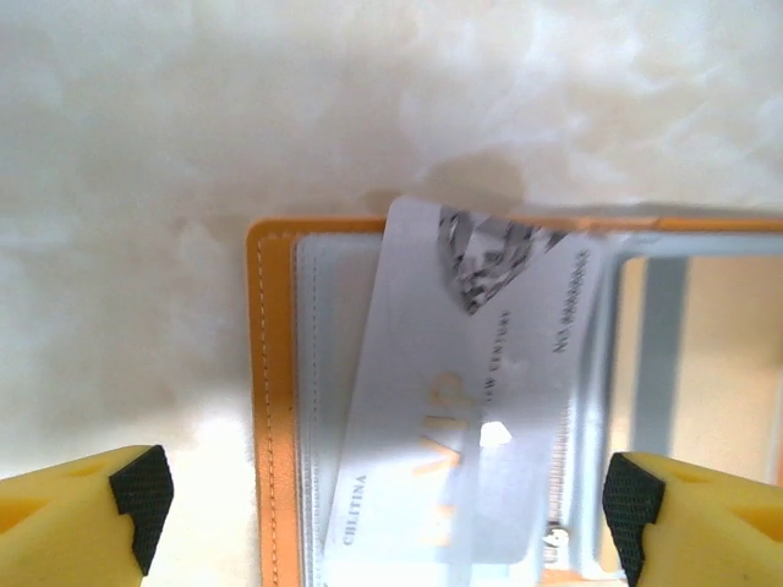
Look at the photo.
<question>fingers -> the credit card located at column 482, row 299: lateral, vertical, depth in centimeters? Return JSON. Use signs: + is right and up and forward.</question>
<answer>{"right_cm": 2, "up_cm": 2, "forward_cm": 3}</answer>
